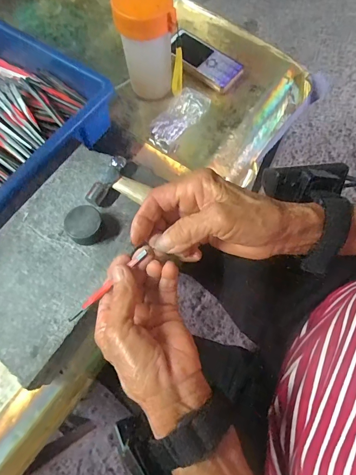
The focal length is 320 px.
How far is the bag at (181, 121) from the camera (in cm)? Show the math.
Edges: (200, 92), (155, 145)
Actual size ≈ 9.8 cm
Size in the image = √((200 - 155)² + (145 - 92)²) = 70 px
Distance = focal length × actual size / size in the image = 320 × 9.8 / 70 = 44.8 cm
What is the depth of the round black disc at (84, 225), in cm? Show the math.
Edges: (82, 205), (83, 245)
Actual size ≈ 4.2 cm
Size in the image = √((83 - 82)² + (245 - 205)²) = 40 px
Distance = focal length × actual size / size in the image = 320 × 4.2 / 40 = 33.6 cm
